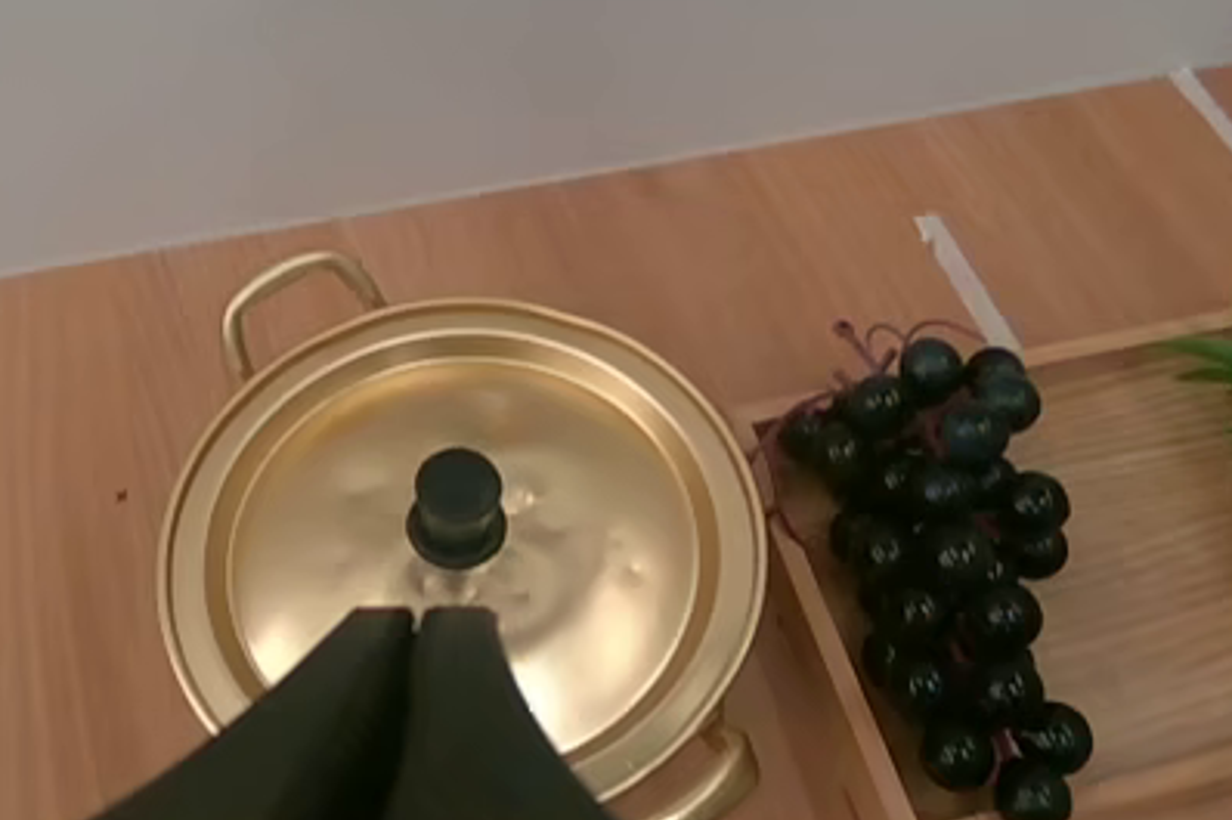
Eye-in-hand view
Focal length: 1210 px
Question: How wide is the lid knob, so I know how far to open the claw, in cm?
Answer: 2.4 cm

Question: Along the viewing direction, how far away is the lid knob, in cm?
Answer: 31.6 cm

